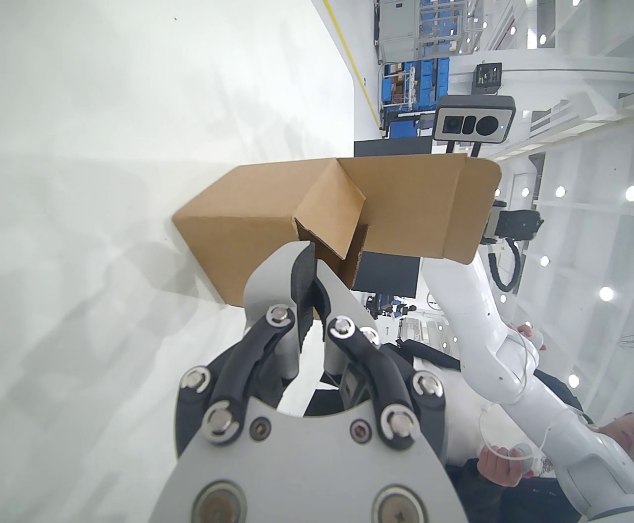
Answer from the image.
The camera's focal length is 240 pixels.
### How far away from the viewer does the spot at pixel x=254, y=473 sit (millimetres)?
Its depth is about 50 mm.

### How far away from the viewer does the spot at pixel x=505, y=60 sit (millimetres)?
Its depth is about 5027 mm.

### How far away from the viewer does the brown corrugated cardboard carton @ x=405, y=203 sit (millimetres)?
Its depth is about 160 mm.

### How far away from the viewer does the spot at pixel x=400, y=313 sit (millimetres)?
Its depth is about 6759 mm.

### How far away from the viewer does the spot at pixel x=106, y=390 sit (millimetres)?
Its depth is about 108 mm.

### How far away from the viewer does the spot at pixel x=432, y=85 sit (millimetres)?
Its depth is about 5840 mm.

